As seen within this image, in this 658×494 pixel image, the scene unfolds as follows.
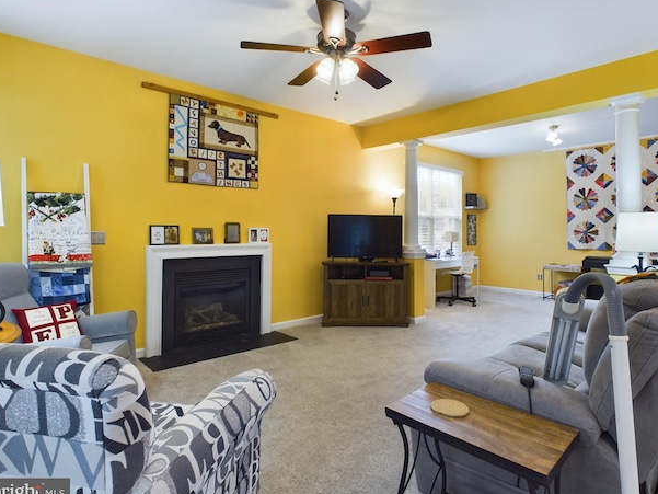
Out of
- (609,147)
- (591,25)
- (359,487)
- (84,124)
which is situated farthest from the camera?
(609,147)

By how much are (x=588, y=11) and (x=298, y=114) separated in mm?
3060

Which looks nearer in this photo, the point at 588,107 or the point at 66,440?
the point at 66,440

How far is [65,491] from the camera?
0.75 metres

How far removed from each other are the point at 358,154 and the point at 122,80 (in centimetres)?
303

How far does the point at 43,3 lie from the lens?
8.00 ft

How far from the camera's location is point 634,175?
3162 mm

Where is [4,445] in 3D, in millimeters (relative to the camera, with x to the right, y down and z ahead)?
(-663, 405, 752)

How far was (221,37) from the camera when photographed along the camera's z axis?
284cm

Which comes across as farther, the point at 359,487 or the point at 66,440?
the point at 359,487

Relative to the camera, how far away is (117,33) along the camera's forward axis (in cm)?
279

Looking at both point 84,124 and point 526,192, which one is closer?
point 84,124

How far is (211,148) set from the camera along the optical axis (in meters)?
3.87

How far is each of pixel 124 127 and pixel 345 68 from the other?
2.18 meters

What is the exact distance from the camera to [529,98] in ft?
11.6

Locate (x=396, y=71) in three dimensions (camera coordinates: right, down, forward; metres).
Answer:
(0.64, -1.64, 3.33)

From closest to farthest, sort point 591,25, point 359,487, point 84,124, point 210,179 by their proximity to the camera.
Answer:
1. point 359,487
2. point 591,25
3. point 84,124
4. point 210,179

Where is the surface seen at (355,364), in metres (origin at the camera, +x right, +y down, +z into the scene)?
(0.25, 1.09, 3.36)

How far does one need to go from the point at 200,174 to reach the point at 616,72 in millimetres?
3984

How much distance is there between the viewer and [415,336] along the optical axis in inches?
168

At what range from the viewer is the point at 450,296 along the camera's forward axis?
6652 mm

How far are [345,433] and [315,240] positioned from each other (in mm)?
2928

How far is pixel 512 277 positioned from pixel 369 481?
6543 millimetres
